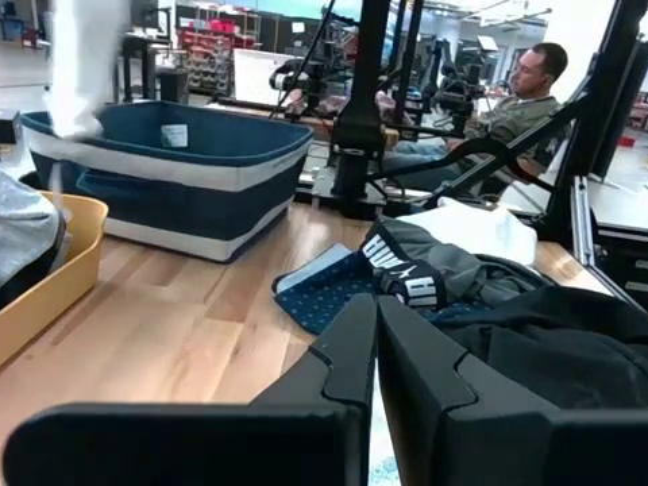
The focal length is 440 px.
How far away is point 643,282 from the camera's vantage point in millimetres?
776

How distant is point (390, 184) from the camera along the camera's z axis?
84.0cm

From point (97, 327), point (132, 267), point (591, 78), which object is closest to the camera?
point (97, 327)

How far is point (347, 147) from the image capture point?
727 mm

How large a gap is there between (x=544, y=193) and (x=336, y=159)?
0.37m

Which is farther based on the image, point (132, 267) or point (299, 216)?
point (299, 216)

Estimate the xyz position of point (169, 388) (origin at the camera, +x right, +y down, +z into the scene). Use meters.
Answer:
(-0.119, 0.112, 0.338)

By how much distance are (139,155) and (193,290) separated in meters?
0.15

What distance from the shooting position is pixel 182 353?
1.235 feet

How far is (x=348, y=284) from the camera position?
48.5cm

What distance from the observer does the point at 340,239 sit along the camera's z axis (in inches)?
25.65

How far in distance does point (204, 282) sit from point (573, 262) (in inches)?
21.89

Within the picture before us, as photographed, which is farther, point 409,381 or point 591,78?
point 591,78

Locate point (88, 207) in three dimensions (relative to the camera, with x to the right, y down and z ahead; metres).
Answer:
(-0.234, -0.036, 0.439)

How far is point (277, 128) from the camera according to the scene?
717mm

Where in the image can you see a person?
[529,88]

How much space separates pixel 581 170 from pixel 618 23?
223 millimetres

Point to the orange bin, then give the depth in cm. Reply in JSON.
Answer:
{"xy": [23, 292], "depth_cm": 35.2}

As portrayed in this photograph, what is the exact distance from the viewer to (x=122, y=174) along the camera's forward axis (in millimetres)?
480
